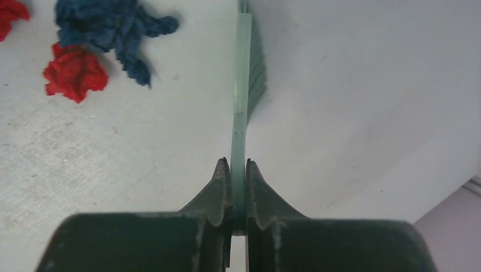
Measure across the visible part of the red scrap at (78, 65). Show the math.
Real span ~ 4.1 cm
Edge pixels: (69, 98), (83, 48)
Span in pixels = sqrt((83 - 69)**2 + (98 - 48)**2) = 52 px
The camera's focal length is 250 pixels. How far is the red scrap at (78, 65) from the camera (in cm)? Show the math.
Distance from the camera = focal length * real span / span in pixels = 250 * 4.1 / 52 = 19.7 cm
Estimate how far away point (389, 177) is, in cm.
42.3
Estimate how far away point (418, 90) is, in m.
0.352
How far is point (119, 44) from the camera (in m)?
0.198
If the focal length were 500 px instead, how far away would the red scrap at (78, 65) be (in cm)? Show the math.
Distance from the camera = focal length * real span / span in pixels = 500 * 4.1 / 52 = 39.4 cm
